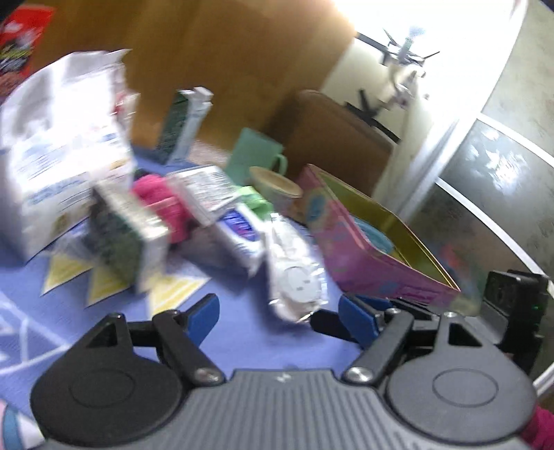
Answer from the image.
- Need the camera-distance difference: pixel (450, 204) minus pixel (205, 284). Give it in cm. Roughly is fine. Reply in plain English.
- Looks like 44 cm.
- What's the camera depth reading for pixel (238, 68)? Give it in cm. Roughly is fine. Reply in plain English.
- Estimated at 41 cm.
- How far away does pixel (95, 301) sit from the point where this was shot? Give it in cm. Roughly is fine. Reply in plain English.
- Roughly 13 cm from the viewpoint.
